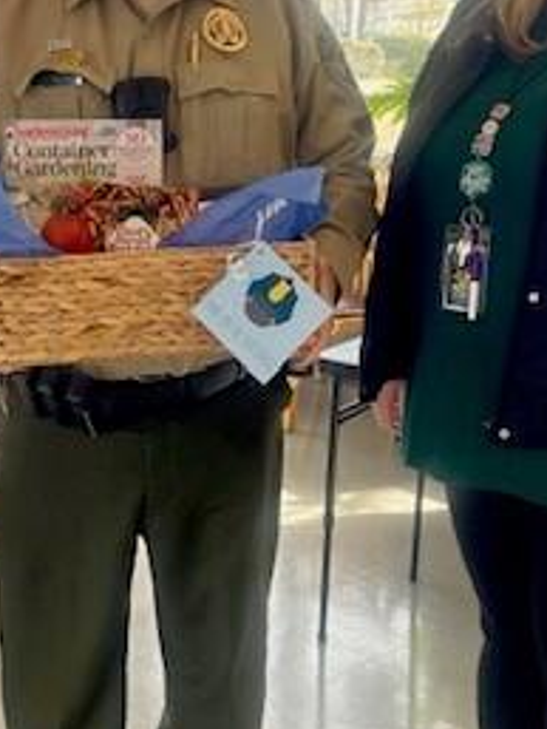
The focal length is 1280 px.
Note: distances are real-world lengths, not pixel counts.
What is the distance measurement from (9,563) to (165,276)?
516 mm

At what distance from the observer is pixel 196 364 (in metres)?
1.59

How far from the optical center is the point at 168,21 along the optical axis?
1583 millimetres

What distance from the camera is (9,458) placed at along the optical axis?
64.6 inches

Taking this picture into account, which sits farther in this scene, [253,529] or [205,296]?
[253,529]

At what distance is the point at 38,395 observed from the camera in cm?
158

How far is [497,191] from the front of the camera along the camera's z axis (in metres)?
1.52

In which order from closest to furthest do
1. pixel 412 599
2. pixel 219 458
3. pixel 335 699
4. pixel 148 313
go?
pixel 148 313 → pixel 219 458 → pixel 335 699 → pixel 412 599

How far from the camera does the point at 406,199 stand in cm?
165

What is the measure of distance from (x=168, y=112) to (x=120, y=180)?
0.14 meters

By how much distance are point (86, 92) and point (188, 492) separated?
1.72ft

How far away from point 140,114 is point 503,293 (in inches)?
19.1

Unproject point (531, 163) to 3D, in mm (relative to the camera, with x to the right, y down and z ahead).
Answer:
(295, -232, 1490)

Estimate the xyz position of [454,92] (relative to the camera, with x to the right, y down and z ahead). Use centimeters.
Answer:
(22, -34, 159)

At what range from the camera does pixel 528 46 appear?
154 centimetres

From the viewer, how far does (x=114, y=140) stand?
4.82ft

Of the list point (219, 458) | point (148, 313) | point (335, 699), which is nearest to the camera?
point (148, 313)

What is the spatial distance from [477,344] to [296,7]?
20.0 inches

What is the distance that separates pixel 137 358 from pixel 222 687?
510 mm

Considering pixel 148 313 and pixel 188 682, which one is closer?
pixel 148 313

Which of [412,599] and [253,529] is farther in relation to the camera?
[412,599]

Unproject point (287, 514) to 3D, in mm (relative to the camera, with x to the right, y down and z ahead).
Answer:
(36, 415, 3543)

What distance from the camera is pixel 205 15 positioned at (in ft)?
5.20
